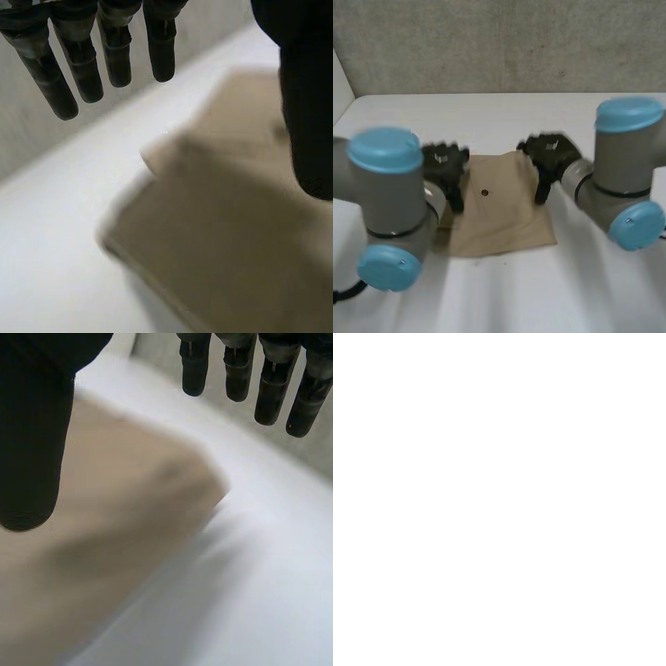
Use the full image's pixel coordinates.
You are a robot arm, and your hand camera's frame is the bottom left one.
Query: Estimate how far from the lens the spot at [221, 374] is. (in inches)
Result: about 26.3 in
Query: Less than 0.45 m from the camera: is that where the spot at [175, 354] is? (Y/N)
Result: N
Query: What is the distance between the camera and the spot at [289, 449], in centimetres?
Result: about 59.2 cm
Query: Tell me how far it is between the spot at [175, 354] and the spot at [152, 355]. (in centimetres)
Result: about 8.3 cm
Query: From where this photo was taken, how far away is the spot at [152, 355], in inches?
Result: about 31.5 in
